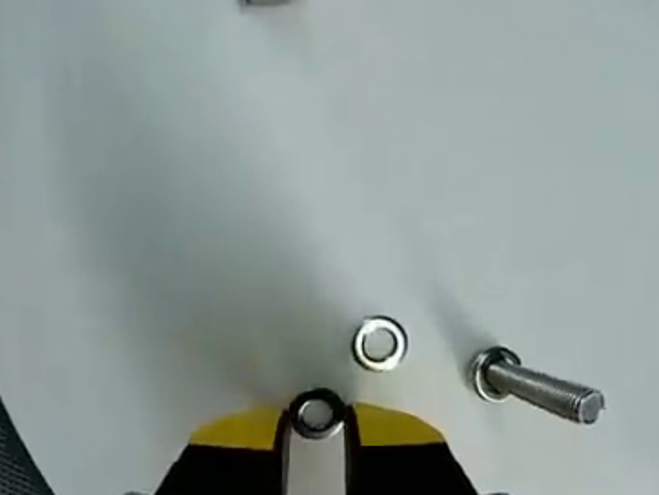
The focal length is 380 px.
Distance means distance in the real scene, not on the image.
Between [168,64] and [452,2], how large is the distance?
0.134 meters

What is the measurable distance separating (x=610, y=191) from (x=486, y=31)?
0.308ft

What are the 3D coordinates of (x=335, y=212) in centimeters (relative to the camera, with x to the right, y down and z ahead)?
(0.2, -1.2, 13.4)

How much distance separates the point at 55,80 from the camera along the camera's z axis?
0.444 ft

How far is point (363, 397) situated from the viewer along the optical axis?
0.414 ft

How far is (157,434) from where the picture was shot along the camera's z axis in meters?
0.120

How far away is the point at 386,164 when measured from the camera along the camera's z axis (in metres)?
0.137

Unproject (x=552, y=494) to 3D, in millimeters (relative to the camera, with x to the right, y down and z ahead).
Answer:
(102, 110, 124)

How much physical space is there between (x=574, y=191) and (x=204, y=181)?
0.497 feet

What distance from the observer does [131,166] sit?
13.2 cm

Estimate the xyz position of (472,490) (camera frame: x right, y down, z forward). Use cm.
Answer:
(3.0, 5.0, 6.4)

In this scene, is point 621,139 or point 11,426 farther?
point 621,139

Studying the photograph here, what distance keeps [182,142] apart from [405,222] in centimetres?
8.7

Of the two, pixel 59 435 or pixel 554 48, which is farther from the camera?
pixel 554 48

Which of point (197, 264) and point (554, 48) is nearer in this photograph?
point (197, 264)

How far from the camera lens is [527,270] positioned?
135 mm

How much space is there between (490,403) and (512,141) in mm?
104

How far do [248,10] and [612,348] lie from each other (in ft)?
0.724

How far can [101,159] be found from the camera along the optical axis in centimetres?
13.2

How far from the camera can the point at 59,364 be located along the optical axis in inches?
4.73

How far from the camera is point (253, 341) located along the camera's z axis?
127 millimetres
